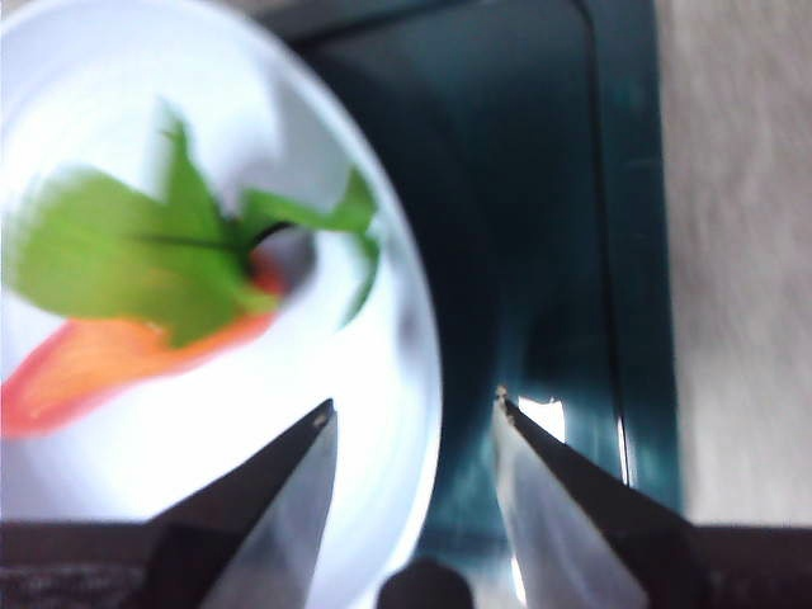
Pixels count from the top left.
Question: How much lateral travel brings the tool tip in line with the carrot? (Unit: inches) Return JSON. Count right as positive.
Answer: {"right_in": -4}

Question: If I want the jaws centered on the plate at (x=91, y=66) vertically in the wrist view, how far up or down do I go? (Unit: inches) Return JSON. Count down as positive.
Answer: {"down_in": -3}

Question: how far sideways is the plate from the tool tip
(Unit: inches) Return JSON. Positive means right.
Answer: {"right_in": -4}

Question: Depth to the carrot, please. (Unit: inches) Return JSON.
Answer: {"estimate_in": 7}

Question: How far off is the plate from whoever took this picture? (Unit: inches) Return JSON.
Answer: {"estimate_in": 7}

